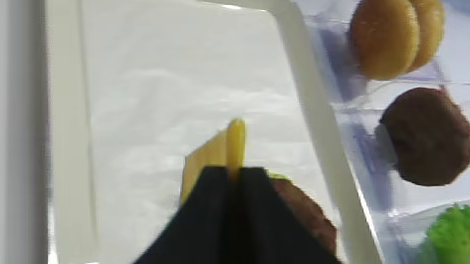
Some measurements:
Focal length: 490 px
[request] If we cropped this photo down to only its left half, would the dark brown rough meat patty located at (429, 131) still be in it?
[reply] no
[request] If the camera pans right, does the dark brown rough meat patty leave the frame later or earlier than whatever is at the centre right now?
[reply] later
